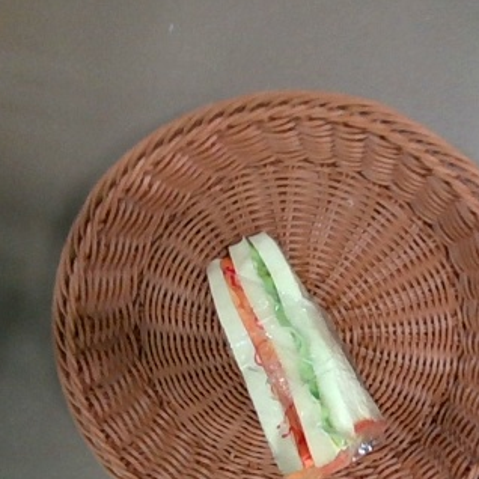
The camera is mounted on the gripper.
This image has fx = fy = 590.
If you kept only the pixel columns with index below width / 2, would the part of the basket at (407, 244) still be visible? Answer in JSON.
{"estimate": "no"}
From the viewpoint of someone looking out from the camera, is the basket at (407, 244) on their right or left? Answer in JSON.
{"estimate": "right"}
